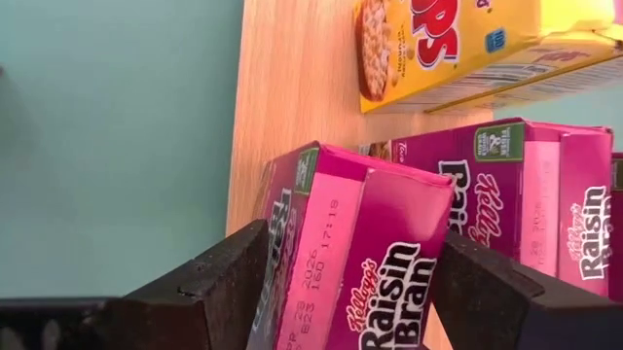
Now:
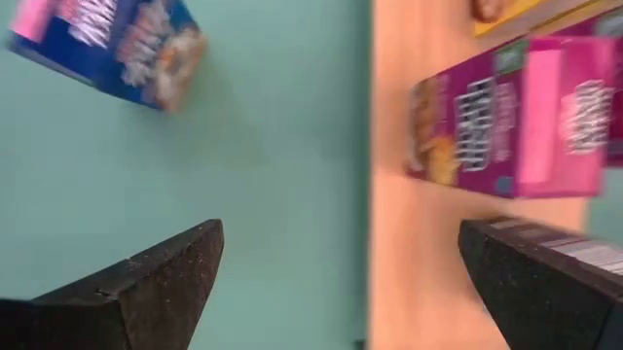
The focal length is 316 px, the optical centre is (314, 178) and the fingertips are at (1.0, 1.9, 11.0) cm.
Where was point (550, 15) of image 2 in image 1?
[439, 102]
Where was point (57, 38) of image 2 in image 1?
out of view
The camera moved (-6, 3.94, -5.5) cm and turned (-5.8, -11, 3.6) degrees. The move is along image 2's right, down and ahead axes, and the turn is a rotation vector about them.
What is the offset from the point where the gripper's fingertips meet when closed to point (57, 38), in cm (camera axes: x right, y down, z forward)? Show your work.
Same point in image 1: out of view, so can't triangulate
Estimated depth ≈ 14.7 cm
Right of the camera ≈ -12.1 cm
Down from the camera ≈ -6.6 cm
From the fingertips = (right, down, depth) − fingertips = (-12.1, -6.6, 14.7) − (1.0, 1.9, 11.0) = (-13.1, -8.5, 3.7) cm
If I closed now, would that point be between the fingertips? no
